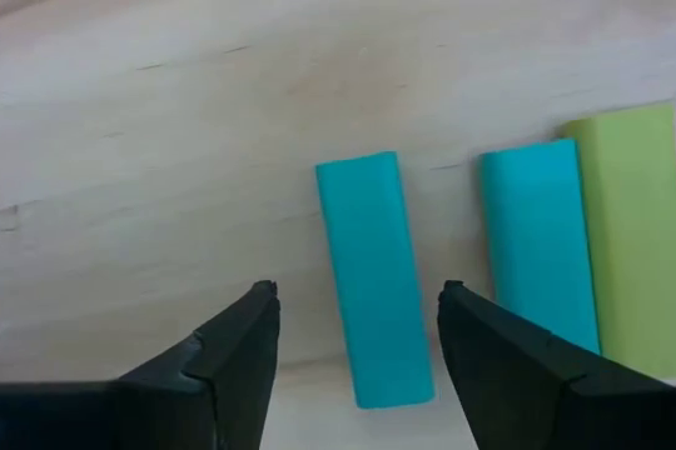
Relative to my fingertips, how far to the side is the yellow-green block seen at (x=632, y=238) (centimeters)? right by 8 cm
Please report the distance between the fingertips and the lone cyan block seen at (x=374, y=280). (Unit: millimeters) about 14 mm
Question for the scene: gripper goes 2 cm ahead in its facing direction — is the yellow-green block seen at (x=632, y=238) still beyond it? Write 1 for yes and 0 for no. 0
